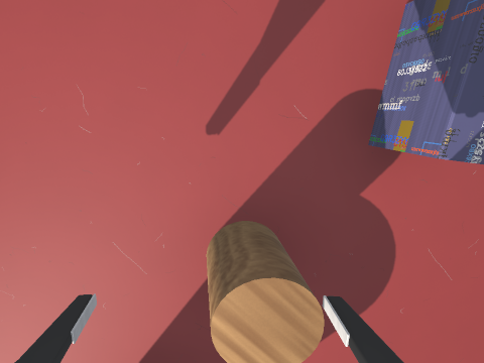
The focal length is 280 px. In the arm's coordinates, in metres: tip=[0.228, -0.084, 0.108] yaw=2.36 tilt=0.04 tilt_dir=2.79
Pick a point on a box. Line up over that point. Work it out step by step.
Box: at (456, 83)
Spot straight below the gripper: (205, 241)
Error right in the image ≈ 0.096 m
Error up in the image ≈ 0.087 m
Image right, in the arm's axes = (cos(yaw), sin(yaw)) = (cos(2.36), sin(2.36)) = (-0.710, 0.704)
Image up, in the arm's axes = (-sin(yaw), cos(yaw)) = (-0.704, -0.710)
Move = error right × image right + error up × image up = 0.096 × (-0.710, 0.704) + 0.087 × (-0.704, -0.710) = (-0.129, 0.006) m
Target = tip + move = (0.228, -0.084) + (-0.129, 0.006) = (0.099, -0.078) m
Distance to move = √((-0.129)² + 0.006²) = 0.129 m
Lined up before the move (within 0.02 m)? 0.129 ≥ 0.02, so no
